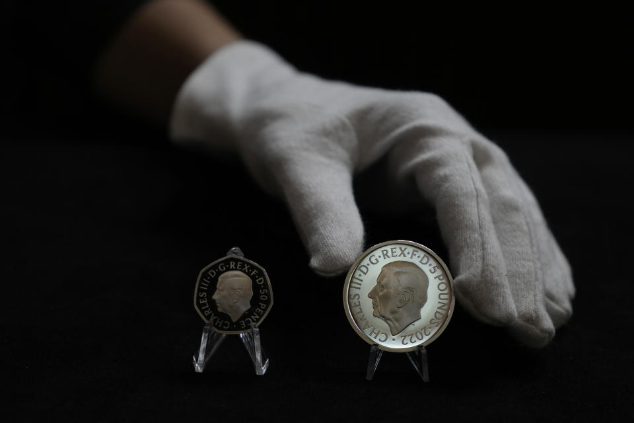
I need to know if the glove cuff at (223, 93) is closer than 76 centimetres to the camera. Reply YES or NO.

YES

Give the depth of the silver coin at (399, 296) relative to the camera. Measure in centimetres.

31.5 centimetres

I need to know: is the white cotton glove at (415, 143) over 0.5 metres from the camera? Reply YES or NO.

NO

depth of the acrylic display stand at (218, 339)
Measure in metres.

0.331 metres

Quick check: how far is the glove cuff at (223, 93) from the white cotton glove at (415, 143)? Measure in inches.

5.1 inches

